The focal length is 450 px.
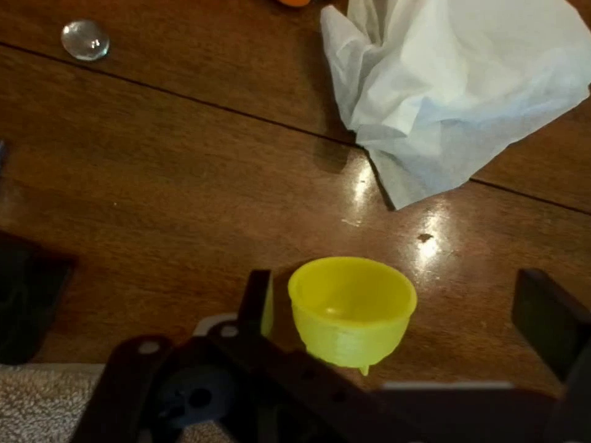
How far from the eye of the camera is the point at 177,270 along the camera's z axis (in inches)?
9.01

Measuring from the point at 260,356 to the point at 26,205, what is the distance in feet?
0.556

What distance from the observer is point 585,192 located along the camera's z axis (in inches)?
11.66

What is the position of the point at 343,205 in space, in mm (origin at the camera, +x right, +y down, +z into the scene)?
(27, -9, 254)

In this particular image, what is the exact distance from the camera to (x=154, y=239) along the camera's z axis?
0.228 meters

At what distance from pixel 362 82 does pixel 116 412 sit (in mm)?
202

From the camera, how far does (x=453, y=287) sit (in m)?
0.265

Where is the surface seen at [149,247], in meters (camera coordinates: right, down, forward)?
(-0.072, 0.013, 0.227)

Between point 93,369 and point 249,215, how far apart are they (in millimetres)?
104

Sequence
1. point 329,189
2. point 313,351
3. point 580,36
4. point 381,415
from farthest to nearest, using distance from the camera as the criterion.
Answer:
1. point 580,36
2. point 329,189
3. point 313,351
4. point 381,415

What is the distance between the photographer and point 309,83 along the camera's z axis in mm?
257

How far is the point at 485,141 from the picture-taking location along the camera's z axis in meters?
0.271

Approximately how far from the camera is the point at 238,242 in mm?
237

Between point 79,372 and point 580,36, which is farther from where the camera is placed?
point 580,36

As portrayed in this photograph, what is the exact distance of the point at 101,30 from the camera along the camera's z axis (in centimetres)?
23.3

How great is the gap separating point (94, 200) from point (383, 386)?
0.588 ft
